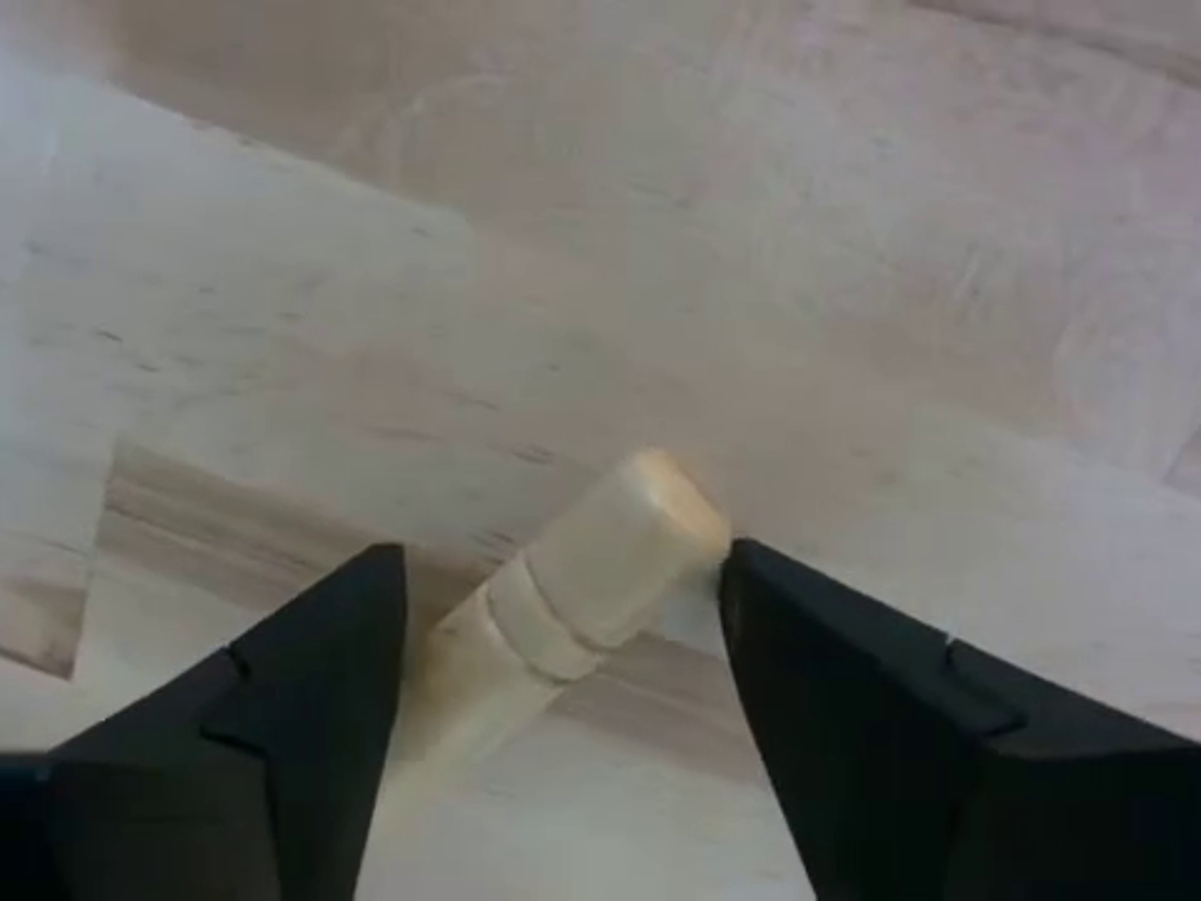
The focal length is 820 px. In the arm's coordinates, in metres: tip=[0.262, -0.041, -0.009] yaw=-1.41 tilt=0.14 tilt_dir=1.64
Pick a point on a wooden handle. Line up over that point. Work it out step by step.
Wooden handle: pixel (569, 599)
Spot straight below the gripper: (581, 584)
Gap right in the picture ≈ -0.002 m
Gap up in the picture ≈ 0.002 m
Picture right, in the arm's axes = (cos(yaw), sin(yaw)) = (cos(-1.41), sin(-1.41)) = (0.160, -0.987)
Picture up, in the arm's axes = (-sin(yaw), cos(yaw)) = (0.987, 0.160)
Move = gap right * picture right + gap up * picture up = -0.002 * (0.160, -0.987) + 0.002 * (0.987, 0.160) = (0.002, 0.002) m
New position = tip + move = (0.262, -0.041) + (0.002, 0.002) = (0.264, -0.039) m
Length of the move = sqrt(0.002^2 + 0.002^2) = 0.003 m
Lined up before the move (within 0.02 m)? 0.003 < 0.02, so yes
